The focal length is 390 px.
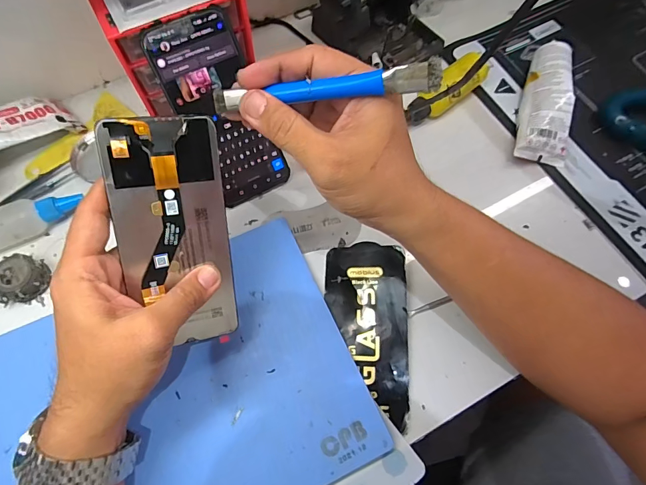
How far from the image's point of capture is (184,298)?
9.75 inches

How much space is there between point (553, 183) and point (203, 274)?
0.355 metres

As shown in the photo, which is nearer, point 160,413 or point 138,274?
point 138,274

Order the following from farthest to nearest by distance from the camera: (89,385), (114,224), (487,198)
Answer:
1. (487,198)
2. (114,224)
3. (89,385)

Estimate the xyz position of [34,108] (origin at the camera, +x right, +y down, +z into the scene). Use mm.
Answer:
(-300, -139, 401)

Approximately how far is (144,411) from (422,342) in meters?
0.237

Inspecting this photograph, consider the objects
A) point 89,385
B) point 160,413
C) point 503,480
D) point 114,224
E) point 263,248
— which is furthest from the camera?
point 503,480

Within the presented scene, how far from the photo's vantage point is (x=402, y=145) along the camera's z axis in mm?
241

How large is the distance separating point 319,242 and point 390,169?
0.518 feet

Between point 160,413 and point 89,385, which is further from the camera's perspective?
point 160,413

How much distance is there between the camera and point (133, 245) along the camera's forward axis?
254 mm

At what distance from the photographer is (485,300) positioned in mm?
279

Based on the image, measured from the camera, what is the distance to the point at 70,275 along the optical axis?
0.736 ft

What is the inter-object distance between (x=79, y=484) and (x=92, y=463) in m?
0.012

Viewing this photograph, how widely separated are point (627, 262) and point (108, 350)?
17.25 inches

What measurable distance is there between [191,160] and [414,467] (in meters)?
0.282

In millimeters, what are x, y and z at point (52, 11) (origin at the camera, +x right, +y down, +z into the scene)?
(-262, -223, 373)

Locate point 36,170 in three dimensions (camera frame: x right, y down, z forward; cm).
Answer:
(-29.9, -7.5, 40.1)

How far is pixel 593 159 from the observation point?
1.358 feet

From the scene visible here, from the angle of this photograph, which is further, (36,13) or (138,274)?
(36,13)

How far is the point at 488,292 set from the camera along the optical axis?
0.895 feet

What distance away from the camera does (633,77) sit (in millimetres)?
457

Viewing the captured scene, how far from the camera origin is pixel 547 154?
407 millimetres
